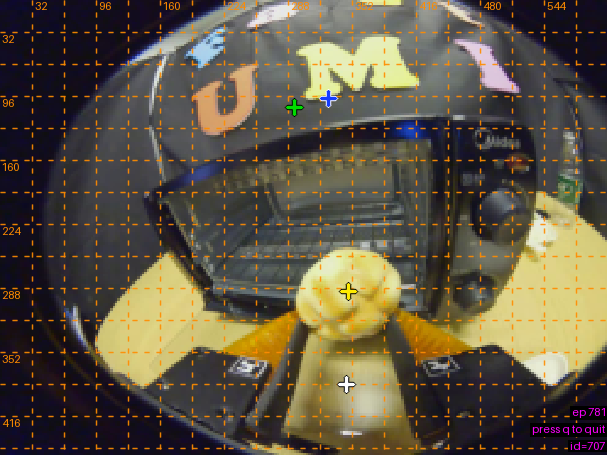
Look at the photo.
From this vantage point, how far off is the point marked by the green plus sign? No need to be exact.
562mm
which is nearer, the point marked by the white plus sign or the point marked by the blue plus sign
the point marked by the white plus sign
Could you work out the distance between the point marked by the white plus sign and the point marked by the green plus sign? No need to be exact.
748mm
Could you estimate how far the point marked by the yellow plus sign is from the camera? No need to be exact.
109mm
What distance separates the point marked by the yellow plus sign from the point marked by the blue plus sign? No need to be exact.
641mm
